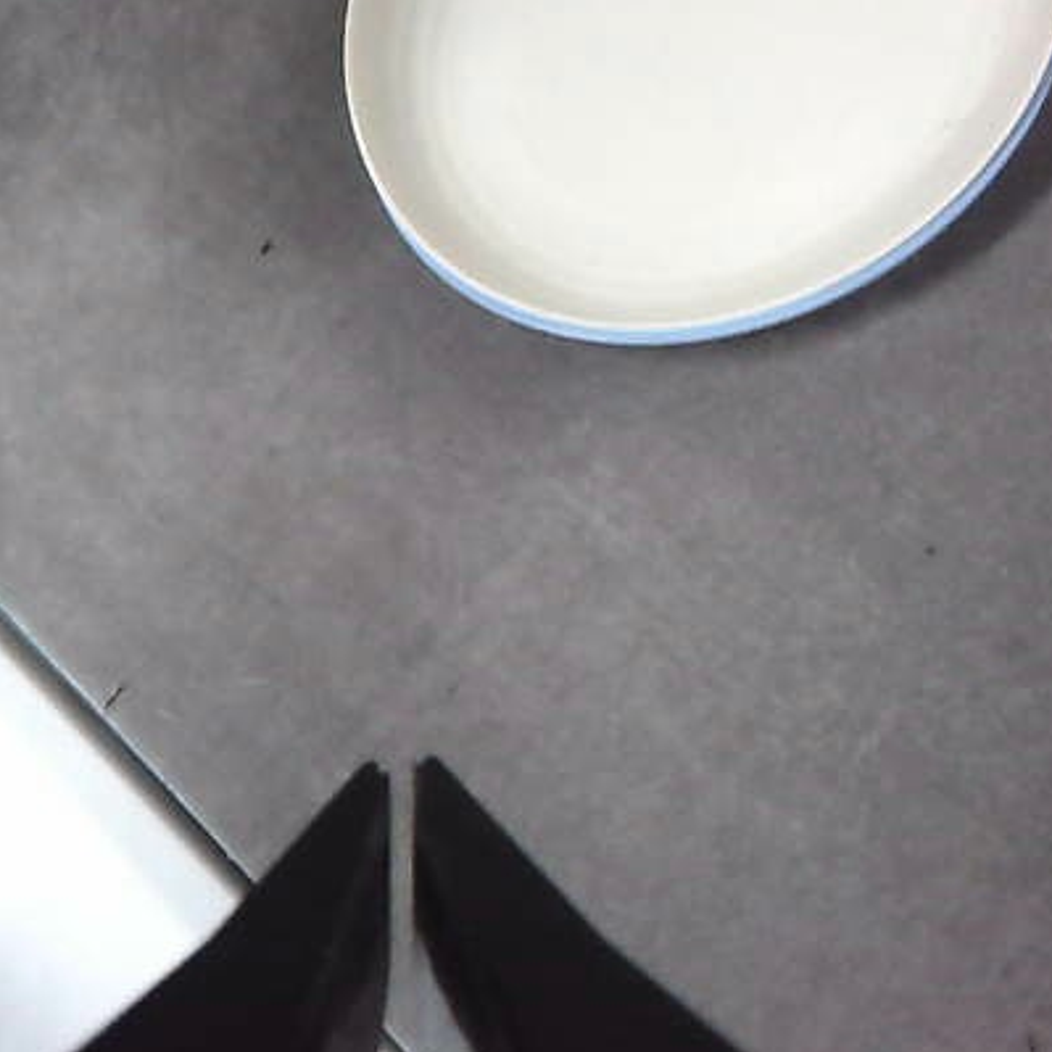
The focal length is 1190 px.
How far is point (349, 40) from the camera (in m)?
0.379
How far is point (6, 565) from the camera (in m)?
0.406
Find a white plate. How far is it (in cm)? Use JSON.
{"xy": [702, 72], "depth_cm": 35.5}
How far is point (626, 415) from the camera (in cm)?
34.2
